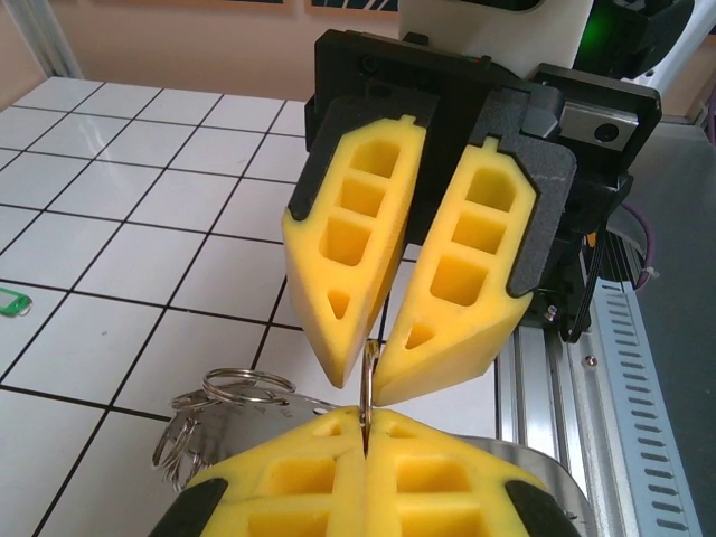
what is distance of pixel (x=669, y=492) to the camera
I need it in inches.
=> 12.1 in
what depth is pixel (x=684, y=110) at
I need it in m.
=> 0.619 m
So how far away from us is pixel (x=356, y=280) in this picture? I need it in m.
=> 0.099 m
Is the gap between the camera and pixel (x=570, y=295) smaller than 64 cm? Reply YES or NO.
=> YES
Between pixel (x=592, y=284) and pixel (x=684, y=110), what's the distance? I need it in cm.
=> 43.9 cm
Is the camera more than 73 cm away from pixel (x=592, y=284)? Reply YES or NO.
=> NO
